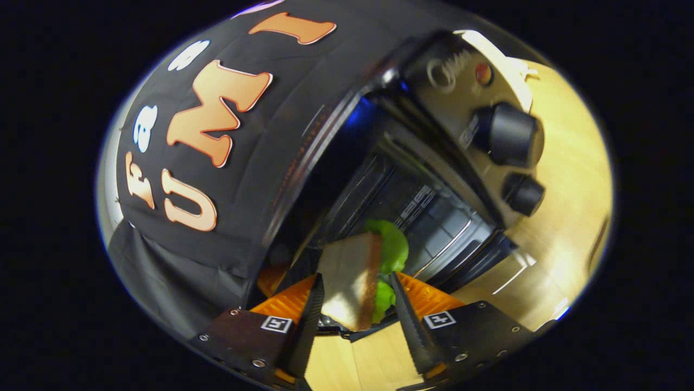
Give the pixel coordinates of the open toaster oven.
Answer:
(434, 179)

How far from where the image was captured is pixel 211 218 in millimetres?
554

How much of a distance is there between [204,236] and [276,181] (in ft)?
1.699

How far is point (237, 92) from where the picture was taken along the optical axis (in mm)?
324

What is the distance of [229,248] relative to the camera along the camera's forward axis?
0.676 m

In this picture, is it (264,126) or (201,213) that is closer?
(264,126)

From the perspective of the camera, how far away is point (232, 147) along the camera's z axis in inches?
16.70

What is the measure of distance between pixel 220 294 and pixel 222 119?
3.012 feet

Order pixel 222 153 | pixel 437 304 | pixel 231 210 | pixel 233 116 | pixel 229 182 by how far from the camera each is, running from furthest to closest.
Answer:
pixel 231 210 > pixel 229 182 > pixel 222 153 > pixel 233 116 > pixel 437 304

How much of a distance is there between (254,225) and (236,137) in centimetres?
39.0

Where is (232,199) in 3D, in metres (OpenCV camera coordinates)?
(-0.430, -0.016, 0.531)

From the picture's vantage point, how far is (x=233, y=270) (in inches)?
29.00

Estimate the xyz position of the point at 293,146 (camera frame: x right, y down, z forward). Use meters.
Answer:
(-0.174, -0.190, 0.476)

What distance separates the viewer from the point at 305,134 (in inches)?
18.22

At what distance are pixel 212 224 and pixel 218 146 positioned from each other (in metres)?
0.391

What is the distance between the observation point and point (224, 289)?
0.638 metres

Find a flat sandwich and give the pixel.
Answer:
[349,282]

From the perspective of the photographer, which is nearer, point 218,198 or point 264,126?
point 264,126

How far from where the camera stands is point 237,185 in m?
0.505
